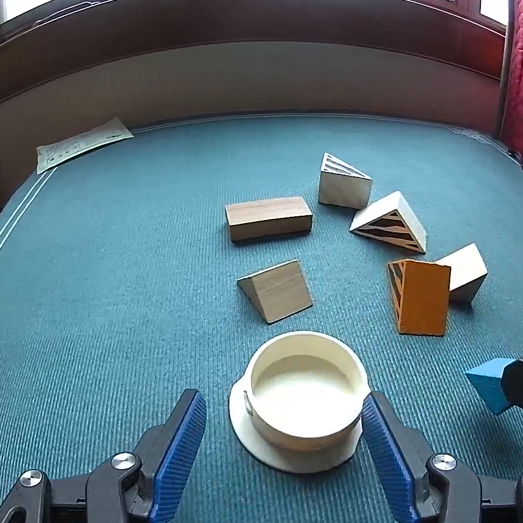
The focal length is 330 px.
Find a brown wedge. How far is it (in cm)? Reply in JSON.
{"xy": [279, 290], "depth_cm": 18.0}
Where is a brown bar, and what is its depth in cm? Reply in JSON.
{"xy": [269, 218], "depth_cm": 22.2}
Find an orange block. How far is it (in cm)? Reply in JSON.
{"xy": [421, 297], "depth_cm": 17.4}
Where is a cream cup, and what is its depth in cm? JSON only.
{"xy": [305, 400], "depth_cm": 13.7}
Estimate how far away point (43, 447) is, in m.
0.12
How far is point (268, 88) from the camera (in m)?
0.45
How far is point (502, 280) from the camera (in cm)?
21.0
